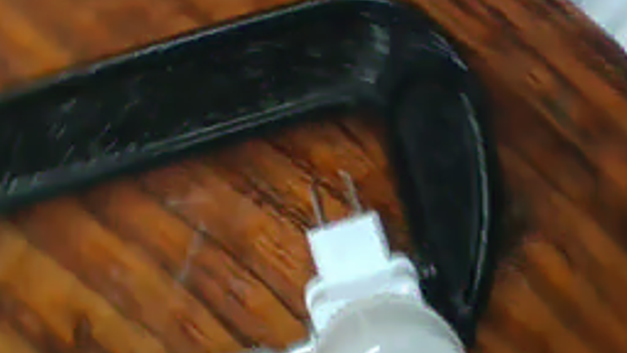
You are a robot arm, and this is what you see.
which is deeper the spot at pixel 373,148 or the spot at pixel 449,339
spot at pixel 373,148
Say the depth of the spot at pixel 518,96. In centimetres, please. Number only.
41.8
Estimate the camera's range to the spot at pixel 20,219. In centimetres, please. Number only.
42.2
